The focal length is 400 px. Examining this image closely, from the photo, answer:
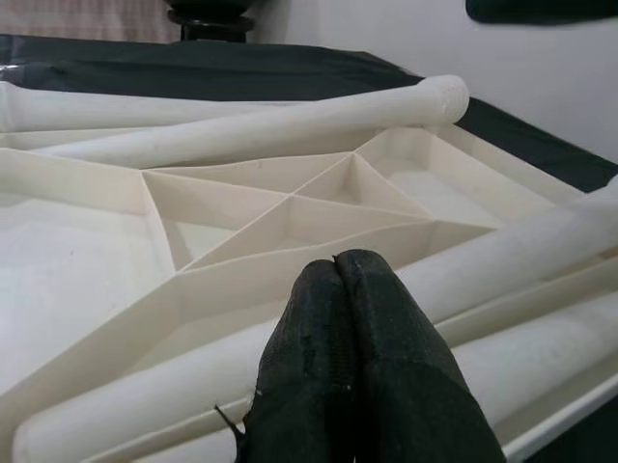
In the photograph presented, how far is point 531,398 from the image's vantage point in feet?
0.531

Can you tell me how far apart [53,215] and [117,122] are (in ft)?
0.293

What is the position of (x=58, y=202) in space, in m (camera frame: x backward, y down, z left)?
(-0.254, -0.019, 0.166)

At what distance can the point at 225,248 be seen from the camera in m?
0.210

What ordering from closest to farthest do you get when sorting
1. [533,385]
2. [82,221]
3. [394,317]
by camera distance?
[394,317], [533,385], [82,221]

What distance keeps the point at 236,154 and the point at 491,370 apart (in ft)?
0.754

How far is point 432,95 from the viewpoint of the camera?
1.222 ft

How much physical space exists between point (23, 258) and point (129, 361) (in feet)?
0.321

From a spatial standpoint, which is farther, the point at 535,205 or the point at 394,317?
the point at 535,205

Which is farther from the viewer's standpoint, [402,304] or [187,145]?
[187,145]

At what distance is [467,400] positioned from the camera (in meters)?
0.061

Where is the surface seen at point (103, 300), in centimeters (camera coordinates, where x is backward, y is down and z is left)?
(-19.1, 3.4, 10.3)

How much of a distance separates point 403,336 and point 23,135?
12.04 inches

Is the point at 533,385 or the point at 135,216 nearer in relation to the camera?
the point at 533,385

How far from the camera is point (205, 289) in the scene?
19.2 centimetres

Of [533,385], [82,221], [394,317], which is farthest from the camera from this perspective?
[82,221]

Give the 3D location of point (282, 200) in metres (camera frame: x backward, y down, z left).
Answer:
(-0.244, -0.019, 0.020)

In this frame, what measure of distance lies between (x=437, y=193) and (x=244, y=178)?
6.34 inches

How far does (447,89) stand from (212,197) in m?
0.254

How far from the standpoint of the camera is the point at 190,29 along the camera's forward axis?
1.141m

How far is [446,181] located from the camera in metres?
0.355

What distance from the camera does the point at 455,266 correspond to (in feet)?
0.629

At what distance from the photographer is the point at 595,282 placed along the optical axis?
227mm
